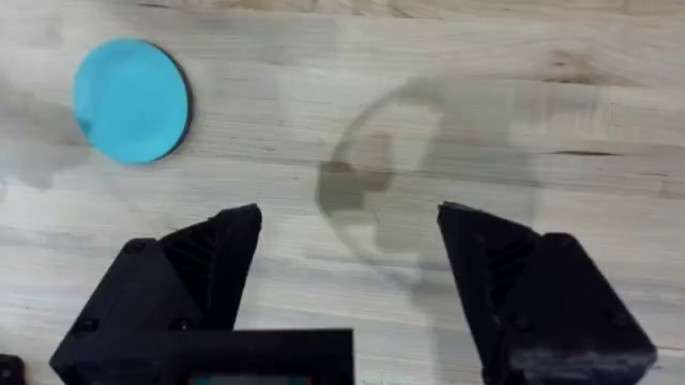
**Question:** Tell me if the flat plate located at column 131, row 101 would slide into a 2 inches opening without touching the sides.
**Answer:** no

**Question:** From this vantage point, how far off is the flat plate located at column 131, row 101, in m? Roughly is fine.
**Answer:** Close to 0.37 metres.

